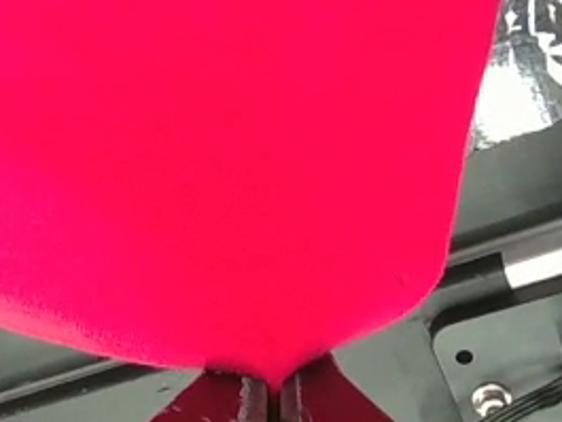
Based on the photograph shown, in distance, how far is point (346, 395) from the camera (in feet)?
0.34

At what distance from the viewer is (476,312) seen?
294 mm

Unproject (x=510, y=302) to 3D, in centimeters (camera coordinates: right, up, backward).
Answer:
(8.0, -3.2, -29.0)

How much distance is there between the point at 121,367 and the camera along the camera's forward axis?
0.34 metres

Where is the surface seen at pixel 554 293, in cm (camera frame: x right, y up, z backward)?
(9.3, -2.8, -28.3)

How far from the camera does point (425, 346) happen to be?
30.5 cm

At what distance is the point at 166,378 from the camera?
1.083ft

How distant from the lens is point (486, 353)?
0.969ft

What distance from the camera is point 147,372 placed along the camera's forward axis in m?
0.33

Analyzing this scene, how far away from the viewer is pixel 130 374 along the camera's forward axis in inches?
13.18

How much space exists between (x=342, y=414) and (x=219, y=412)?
1.4 cm

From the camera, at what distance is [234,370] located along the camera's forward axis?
0.371 ft

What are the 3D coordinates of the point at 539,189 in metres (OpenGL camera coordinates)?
(0.089, 0.007, -0.286)
